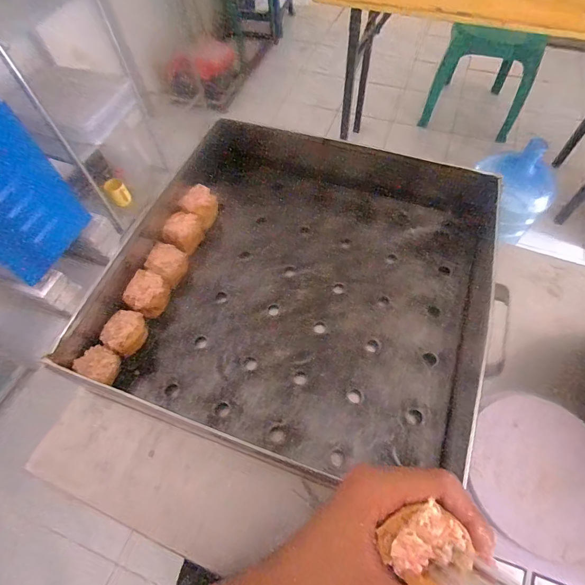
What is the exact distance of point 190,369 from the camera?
1.378 ft

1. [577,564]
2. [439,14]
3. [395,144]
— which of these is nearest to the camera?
[577,564]

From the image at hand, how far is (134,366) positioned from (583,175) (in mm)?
1753

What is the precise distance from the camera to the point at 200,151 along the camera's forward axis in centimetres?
49.4

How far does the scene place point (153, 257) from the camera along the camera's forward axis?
0.450 metres

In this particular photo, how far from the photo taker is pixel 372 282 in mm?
479

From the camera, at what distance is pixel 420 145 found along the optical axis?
1.819 m

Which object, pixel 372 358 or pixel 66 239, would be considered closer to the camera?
pixel 372 358

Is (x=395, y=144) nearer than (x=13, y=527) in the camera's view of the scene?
No

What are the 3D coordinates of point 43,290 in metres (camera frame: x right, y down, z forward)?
(-0.755, -0.007, 1.087)

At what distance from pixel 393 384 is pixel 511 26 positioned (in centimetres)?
114.3

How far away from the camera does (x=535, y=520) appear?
0.325 meters

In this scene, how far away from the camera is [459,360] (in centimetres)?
40.9

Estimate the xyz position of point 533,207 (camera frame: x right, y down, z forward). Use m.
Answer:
(0.781, -0.275, 1.161)

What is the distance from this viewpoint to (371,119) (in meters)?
1.859

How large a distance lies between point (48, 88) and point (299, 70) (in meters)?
1.440

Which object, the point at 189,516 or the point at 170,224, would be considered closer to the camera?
the point at 189,516

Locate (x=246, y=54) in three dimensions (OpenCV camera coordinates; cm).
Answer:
(-29.3, -150.6, 226.4)

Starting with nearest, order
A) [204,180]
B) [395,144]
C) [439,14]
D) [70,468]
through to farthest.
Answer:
[70,468] → [204,180] → [439,14] → [395,144]

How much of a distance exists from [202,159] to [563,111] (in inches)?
99.85

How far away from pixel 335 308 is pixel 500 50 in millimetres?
1772

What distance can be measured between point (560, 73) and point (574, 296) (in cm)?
231.6

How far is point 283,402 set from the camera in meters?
0.398
